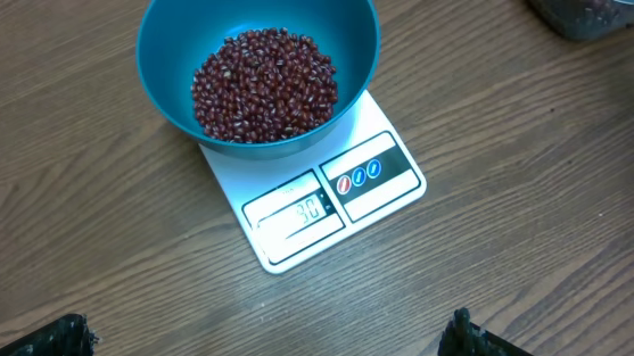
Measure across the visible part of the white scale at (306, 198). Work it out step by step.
True size ≈ 15.1 cm
Edge pixels: (235, 213), (394, 128)
Size in the image = sqrt((394 - 235)^2 + (213 - 128)^2) = 180 px
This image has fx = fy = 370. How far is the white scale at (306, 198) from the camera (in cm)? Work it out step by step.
Distance = focal length * true size / size in the image = 370 * 15.1 / 180 = 31.0 cm
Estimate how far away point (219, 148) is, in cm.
25.2
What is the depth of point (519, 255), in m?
0.30
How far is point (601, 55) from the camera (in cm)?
34.2
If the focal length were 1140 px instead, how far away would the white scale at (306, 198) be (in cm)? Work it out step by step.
Distance = focal length * true size / size in the image = 1140 * 15.1 / 180 = 95.6 cm
